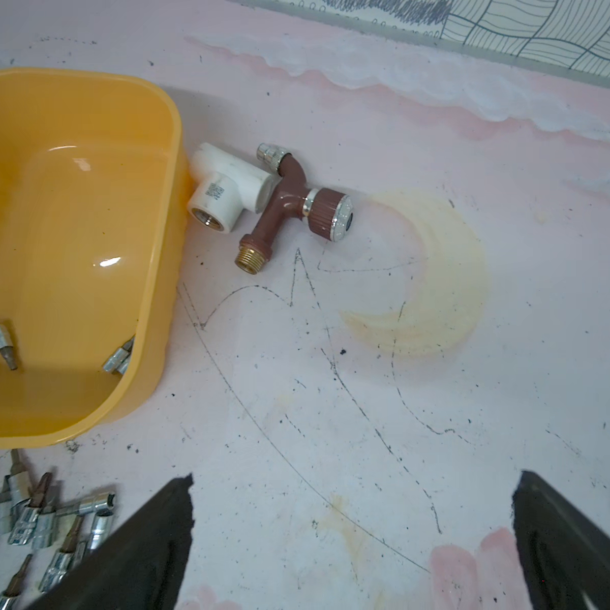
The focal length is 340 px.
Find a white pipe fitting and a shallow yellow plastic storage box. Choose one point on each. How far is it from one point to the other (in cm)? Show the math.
White pipe fitting: at (234, 187), depth ≈ 27.6 cm
Shallow yellow plastic storage box: at (34, 230), depth ≈ 28.0 cm
Offset in the image plane ≈ 16.9 cm
Depth offset = 28.0 - 27.6 = 0.4 cm
Distance = √(offset in the image plane² + depth offset²) = √(16.9² + 0.4²) = 16.9 cm
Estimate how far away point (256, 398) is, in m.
0.26
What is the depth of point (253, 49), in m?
0.36
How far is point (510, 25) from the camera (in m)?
0.40
